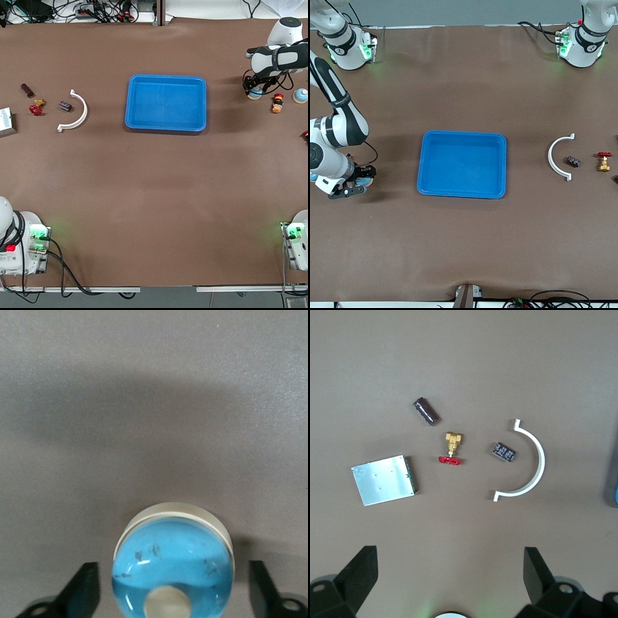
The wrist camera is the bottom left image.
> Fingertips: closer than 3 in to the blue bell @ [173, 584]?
Yep.
